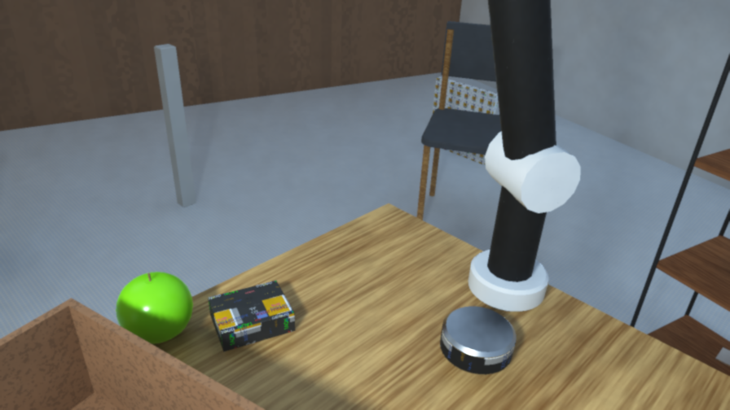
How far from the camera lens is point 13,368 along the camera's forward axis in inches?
19.13

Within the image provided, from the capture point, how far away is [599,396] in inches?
23.60

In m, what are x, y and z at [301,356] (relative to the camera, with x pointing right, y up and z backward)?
(-0.074, -0.176, -0.634)

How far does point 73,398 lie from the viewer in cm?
55.3

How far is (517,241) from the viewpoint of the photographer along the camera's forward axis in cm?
68.5

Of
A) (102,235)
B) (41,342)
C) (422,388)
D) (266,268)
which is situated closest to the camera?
(41,342)

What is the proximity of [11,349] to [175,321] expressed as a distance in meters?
0.167

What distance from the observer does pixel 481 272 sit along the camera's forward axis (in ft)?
2.395

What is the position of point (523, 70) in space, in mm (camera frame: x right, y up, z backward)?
(164, 139, -567)

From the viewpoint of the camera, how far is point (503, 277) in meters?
0.718

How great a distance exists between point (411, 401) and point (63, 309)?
0.356 m

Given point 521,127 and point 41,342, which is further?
point 521,127

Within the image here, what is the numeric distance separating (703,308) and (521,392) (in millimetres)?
1856

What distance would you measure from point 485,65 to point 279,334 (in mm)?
2010

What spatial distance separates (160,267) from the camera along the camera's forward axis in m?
2.171

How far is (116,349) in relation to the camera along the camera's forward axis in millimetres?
501

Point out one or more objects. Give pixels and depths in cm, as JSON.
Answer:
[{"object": "can", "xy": [477, 340], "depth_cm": 61.8}, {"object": "box", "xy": [251, 315], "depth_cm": 64.8}]

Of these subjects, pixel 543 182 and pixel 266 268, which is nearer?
pixel 543 182
